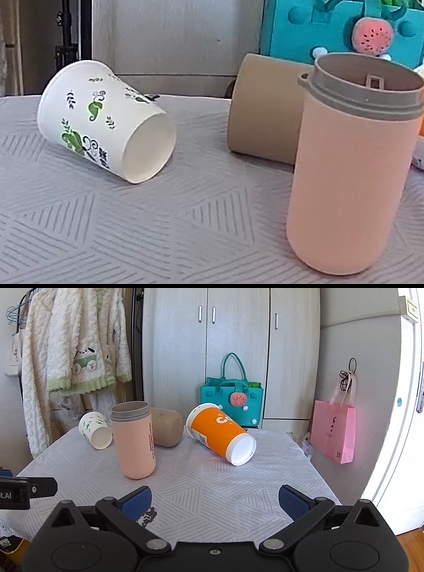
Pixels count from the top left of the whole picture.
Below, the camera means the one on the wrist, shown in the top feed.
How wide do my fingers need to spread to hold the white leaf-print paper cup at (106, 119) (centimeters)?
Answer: 5.8 centimeters
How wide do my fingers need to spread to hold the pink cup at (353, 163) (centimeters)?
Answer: 6.0 centimeters
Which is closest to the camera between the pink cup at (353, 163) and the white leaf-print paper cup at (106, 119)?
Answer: the pink cup
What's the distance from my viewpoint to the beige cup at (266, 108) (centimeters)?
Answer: 37.6 centimeters
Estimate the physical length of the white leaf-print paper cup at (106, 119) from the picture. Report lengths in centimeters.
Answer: 10.1 centimeters
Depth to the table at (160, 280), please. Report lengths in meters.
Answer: 0.289 meters
